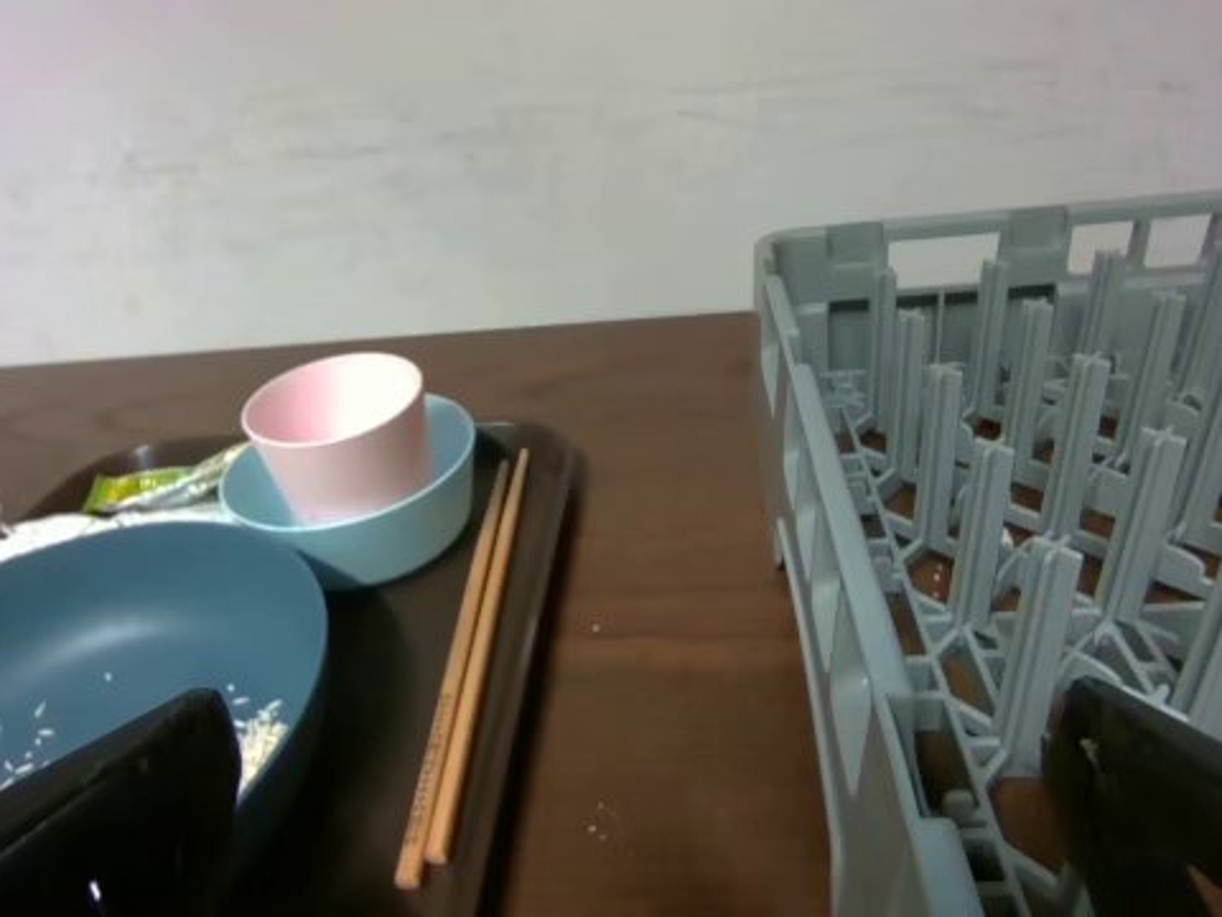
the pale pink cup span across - 7 centimetres
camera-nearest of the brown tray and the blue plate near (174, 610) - the brown tray
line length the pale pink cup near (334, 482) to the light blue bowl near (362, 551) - 4 centimetres
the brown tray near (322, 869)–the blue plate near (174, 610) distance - 15 centimetres
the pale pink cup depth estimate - 34 centimetres
